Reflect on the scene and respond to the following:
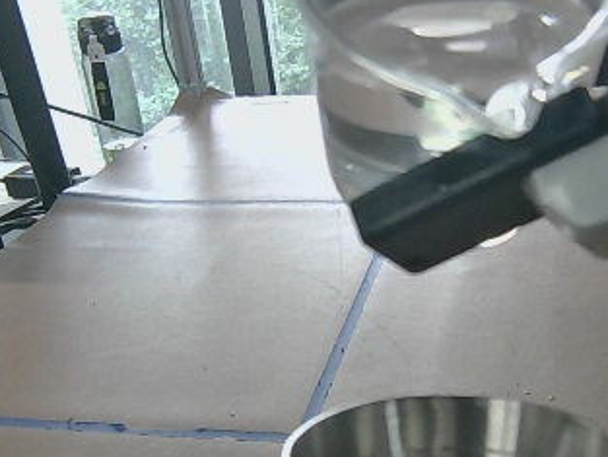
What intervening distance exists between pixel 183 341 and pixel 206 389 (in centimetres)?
8.1

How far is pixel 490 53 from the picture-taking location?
14.6cm

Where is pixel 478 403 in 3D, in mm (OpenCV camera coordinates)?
(45, 45, 229)

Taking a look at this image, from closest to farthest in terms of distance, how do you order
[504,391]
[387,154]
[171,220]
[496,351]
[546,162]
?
1. [546,162]
2. [387,154]
3. [504,391]
4. [496,351]
5. [171,220]

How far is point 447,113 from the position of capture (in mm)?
143

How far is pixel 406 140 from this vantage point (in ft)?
0.485

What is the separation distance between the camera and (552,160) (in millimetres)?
130

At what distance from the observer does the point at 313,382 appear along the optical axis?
0.669 metres

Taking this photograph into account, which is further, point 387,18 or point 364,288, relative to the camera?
point 364,288

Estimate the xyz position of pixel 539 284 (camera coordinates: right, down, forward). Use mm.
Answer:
(202, 48, 761)

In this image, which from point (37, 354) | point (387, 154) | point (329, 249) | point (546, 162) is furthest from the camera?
point (329, 249)

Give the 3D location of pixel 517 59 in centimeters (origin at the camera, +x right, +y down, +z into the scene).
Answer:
(3.4, -2.7, 14.4)

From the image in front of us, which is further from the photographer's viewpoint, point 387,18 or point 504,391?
point 504,391

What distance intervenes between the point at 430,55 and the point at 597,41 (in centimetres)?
2.6

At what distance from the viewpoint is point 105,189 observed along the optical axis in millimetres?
1101

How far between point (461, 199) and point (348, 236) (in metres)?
0.763

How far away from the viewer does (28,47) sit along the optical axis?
1118 millimetres

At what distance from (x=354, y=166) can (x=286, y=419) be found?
49.7 centimetres

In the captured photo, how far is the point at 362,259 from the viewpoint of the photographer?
33.31 inches

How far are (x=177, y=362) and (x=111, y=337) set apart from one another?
80 mm

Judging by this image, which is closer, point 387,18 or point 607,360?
point 387,18

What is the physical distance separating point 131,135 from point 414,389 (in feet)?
2.821

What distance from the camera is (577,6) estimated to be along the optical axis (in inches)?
5.73
